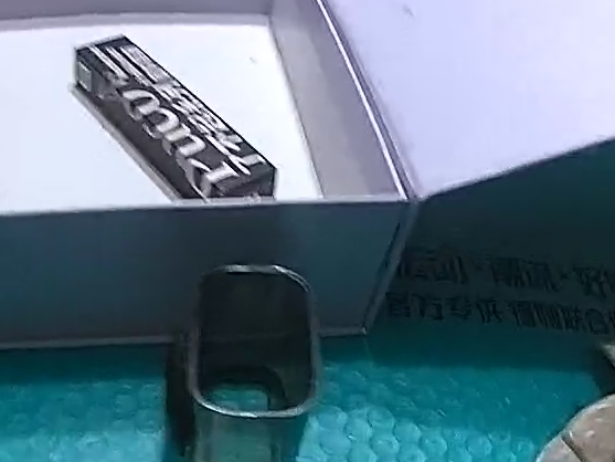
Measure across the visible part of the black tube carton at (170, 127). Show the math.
Physical size ≈ 3.2 cm
Edge pixels: (143, 158), (198, 97)
Size in the image = √((198 − 143)² + (158 − 97)²) = 82 px
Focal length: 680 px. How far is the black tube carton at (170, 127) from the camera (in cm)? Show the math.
Distance from the camera = focal length × physical size ÷ size in the image = 680 × 3.2 ÷ 82 = 26.5 cm
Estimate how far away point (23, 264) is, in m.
0.174
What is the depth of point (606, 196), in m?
0.295
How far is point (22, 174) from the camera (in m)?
0.246
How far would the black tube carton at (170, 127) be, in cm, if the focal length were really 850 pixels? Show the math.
Distance from the camera = focal length × physical size ÷ size in the image = 850 × 3.2 ÷ 82 = 33.2 cm
